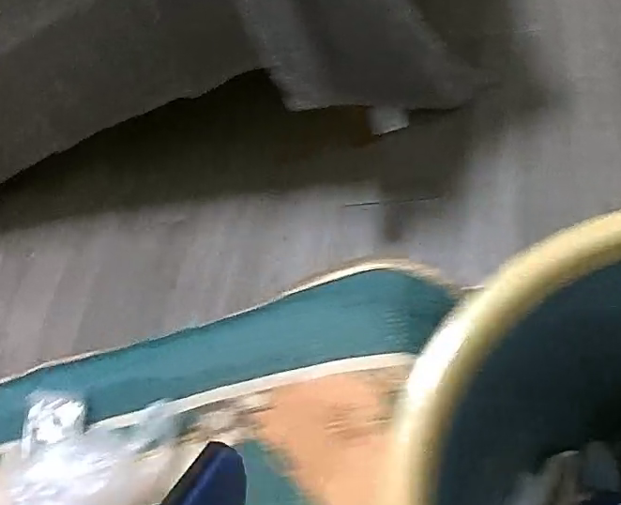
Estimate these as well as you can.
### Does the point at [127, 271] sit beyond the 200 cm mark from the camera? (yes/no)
no

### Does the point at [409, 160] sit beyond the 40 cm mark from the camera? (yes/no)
yes

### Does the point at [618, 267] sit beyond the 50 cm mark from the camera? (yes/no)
no

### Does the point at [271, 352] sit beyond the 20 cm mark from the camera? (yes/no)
yes

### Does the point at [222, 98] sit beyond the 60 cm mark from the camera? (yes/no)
yes

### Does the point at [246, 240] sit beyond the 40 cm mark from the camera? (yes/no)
yes

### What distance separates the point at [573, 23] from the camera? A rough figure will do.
~71 cm

